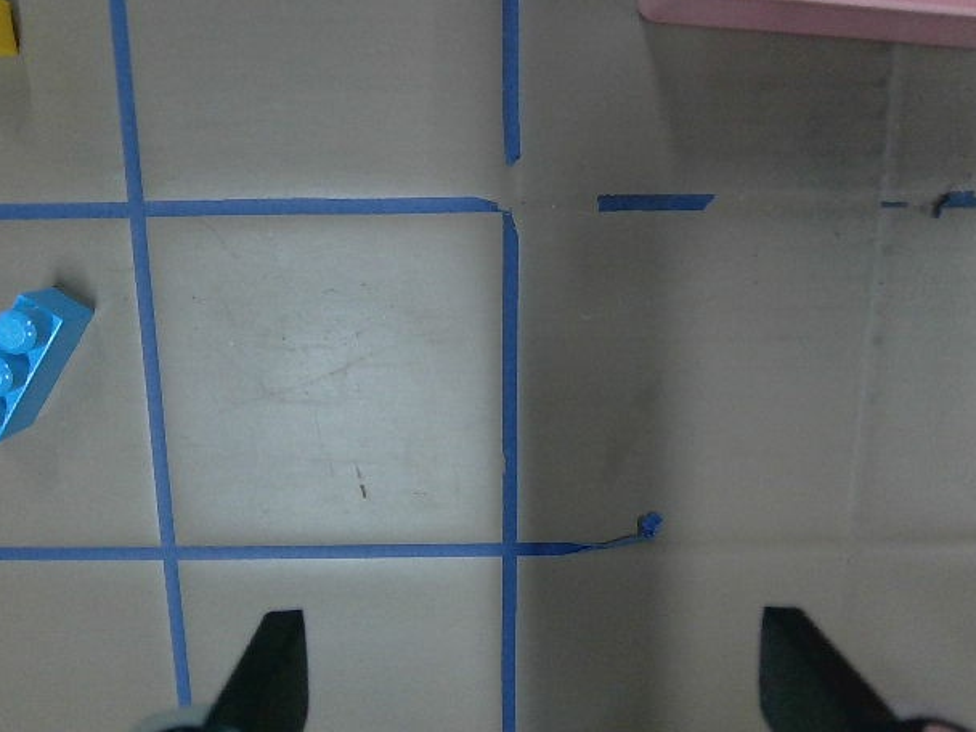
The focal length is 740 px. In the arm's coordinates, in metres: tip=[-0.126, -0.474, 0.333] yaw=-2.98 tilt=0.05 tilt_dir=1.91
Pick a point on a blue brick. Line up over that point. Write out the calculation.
Blue brick: at (37, 334)
Where the gripper would land: (497, 354)
Offset right in the image ≈ -0.282 m
Offset up in the image ≈ 0.026 m
Image right, in the arm's axes = (cos(yaw), sin(yaw)) = (cos(-2.98), sin(-2.98)) = (-0.987, -0.161)
Image up, in the arm's axes = (-sin(yaw), cos(yaw)) = (0.161, -0.987)
Move = offset right × image right + offset up × image up = -0.282 × (-0.987, -0.161) + 0.026 × (0.161, -0.987) = (0.283, 0.020) m
Target = tip + move = (-0.126, -0.474) + (0.283, 0.020) = (0.157, -0.454) m
Distance to move = √(0.283² + 0.020²) = 0.284 m
Lined up already (within 0.02 m)? 0.284 ≥ 0.02, so no
